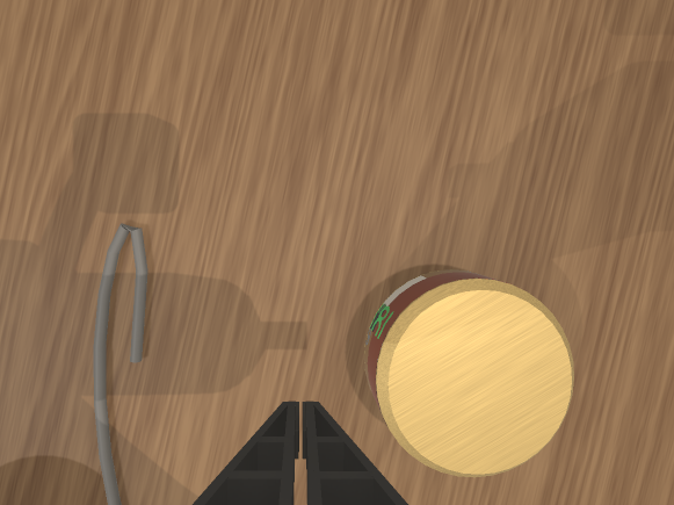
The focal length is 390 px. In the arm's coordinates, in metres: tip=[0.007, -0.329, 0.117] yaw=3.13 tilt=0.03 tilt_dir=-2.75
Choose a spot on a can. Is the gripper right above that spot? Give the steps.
Can: pixel (469, 372)
Going straight down, the gripper lands at: (296, 344)
Error right in the picture: about 0.071 m
Error up in the picture: about 0.001 m
Picture right, in the arm's axes = (cos(yaw), sin(yaw)) = (cos(3.13), sin(3.13)) = (-1.000, 0.012)
Picture up, in the arm's axes = (-sin(yaw), cos(yaw)) = (-0.012, -1.000)
Move = error right * picture right + error up * picture up = 0.071 * (-1.000, 0.012) + 0.001 * (-0.012, -1.000) = (-0.071, 0.000) m
Target = tip + move = (0.007, -0.329) + (-0.071, 0.000) = (-0.064, -0.329) m
Distance to move = sqrt((-0.071)^2 + 0.000^2) = 0.071 m
Lined up (within 0.02 m)? 0.071 >= 0.02, so no
